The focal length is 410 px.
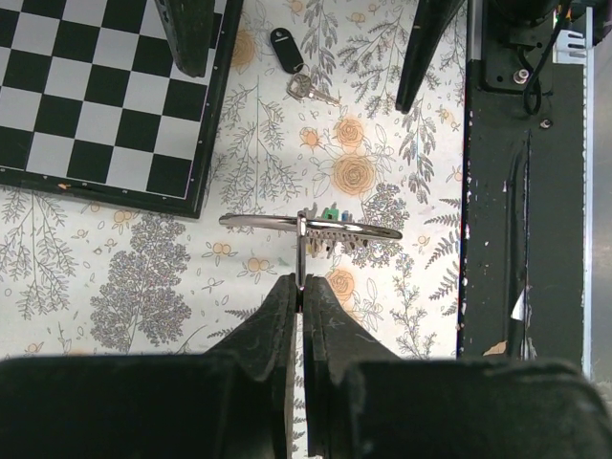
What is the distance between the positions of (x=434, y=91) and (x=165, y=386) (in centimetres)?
43.0

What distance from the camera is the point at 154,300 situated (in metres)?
0.377

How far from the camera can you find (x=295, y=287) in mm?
129

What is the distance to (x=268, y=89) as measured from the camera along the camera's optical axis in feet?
1.319

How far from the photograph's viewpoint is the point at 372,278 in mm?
388

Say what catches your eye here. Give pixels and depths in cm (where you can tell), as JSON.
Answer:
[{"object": "black-headed key", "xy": [286, 50], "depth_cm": 40.2}, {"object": "silver key", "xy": [310, 91], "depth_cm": 40.3}, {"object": "keyring", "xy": [310, 227]}]

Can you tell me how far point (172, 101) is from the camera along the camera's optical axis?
1.230 ft

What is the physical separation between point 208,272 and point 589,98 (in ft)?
1.378

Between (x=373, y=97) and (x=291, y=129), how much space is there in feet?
0.290

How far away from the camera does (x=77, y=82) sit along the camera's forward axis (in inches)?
14.65

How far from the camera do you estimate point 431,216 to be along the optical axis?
397mm

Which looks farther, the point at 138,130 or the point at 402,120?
the point at 402,120

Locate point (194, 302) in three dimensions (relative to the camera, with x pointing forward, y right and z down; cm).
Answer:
(37.8, -10.2, 6.7)

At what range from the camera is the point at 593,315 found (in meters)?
0.392

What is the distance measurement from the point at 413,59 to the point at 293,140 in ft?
0.927

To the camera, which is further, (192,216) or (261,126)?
(261,126)

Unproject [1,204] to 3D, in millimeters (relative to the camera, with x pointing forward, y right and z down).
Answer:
(379, -280, -23)
